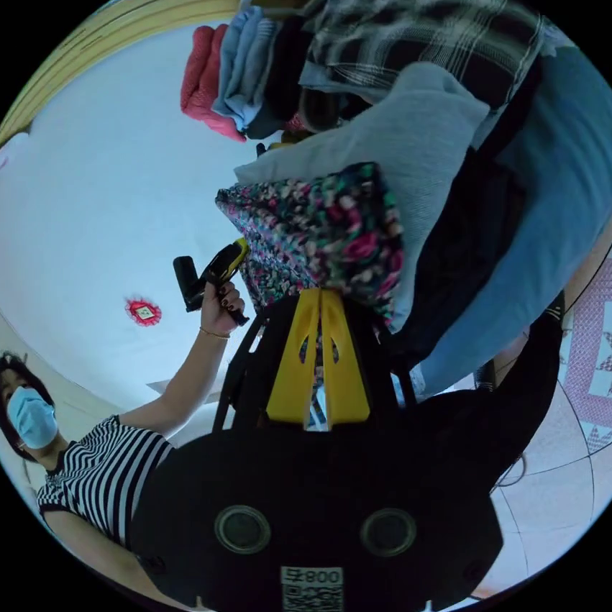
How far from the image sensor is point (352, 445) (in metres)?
0.047

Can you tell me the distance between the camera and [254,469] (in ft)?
0.136

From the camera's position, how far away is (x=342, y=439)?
4.8 cm

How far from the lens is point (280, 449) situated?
46 mm
